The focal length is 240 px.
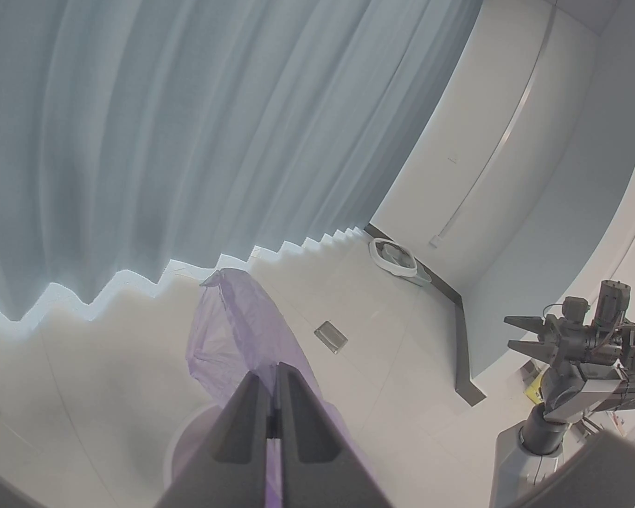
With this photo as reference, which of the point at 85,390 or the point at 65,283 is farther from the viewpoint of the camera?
the point at 65,283

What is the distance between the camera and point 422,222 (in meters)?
2.12

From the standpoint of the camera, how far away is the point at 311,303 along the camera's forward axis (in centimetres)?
103.4

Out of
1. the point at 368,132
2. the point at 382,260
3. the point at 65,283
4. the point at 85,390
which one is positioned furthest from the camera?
the point at 382,260

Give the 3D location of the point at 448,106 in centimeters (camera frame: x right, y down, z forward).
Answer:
(118.5, -123.2, 179.1)

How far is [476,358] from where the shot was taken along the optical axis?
112.0 centimetres

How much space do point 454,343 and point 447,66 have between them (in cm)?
192.9

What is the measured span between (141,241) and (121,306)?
0.20 metres

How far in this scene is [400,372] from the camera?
0.97m

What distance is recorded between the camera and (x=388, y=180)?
192.5 cm

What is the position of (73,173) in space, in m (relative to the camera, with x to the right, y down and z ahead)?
(-0.439, -0.149, 0.283)

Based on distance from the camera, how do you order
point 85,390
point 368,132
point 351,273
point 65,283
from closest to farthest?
point 85,390 < point 65,283 < point 368,132 < point 351,273

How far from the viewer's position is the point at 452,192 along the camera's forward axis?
195.6cm

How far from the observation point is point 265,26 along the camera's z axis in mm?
439

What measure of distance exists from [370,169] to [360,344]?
3.301ft

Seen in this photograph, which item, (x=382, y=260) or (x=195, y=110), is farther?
(x=382, y=260)

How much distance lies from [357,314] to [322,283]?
228 millimetres

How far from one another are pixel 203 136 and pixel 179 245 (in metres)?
0.37

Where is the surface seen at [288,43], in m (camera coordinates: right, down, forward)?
(-0.050, -0.535, 0.486)

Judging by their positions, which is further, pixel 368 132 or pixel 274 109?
pixel 368 132

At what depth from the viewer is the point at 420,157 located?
200.7 cm

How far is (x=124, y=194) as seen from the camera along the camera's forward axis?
1.482 ft

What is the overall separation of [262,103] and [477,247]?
2095 mm
